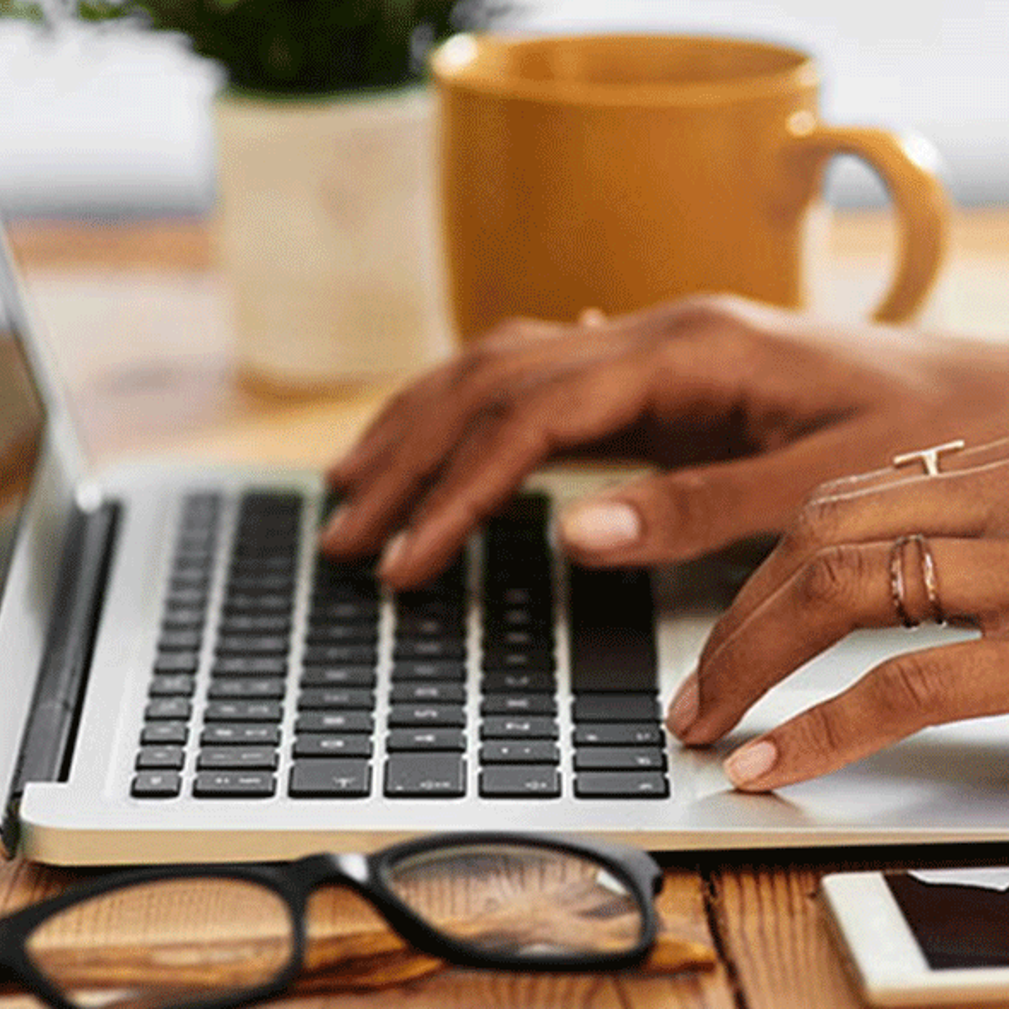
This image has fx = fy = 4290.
How wide is the white planter pot from the gripper's point of view (centimetres)? Digits only.
Answer:
5.7
which one is more distant the laptop keyboard or the eyeglass lens located at [520, 900]
Answer:
laptop keyboard
How long is the eyeglass lens located at [520, 900] (centimetres)? Digits only.
Answer:
4.6
